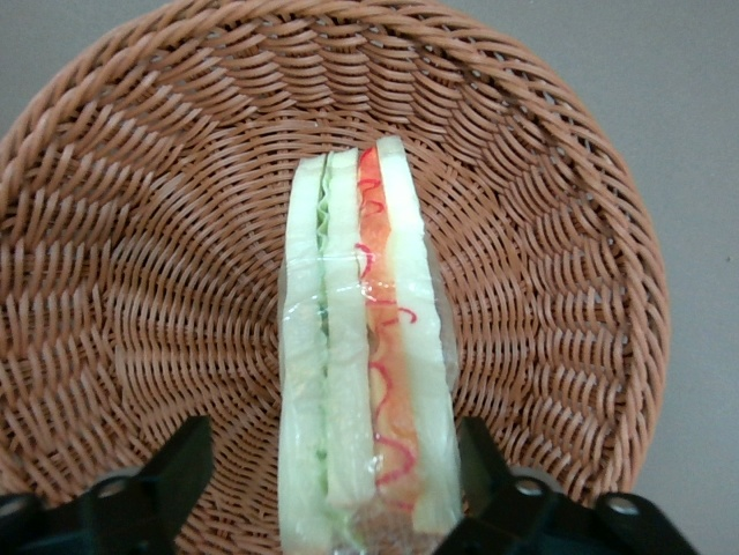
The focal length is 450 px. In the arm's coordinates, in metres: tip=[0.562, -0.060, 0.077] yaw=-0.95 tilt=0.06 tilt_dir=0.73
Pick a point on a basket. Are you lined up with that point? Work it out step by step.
Basket: pixel (147, 167)
Spot straight below the gripper: (339, 427)
Offset right in the picture: about -0.093 m
Offset up in the picture: about 0.104 m
Picture right, in the arm's axes = (cos(yaw), sin(yaw)) = (cos(-0.95), sin(-0.95)) = (0.582, -0.813)
Picture up, in the arm's axes = (-sin(yaw), cos(yaw)) = (0.813, 0.582)
Move = offset right * picture right + offset up * picture up = -0.093 * (0.582, -0.813) + 0.104 * (0.813, 0.582) = (0.030, 0.136) m
New position = tip + move = (0.562, -0.060) + (0.030, 0.136) = (0.592, 0.076) m
Distance to move = sqrt(0.030^2 + 0.136^2) = 0.139 m
Lined up (within 0.02 m)? 0.139 >= 0.02, so no
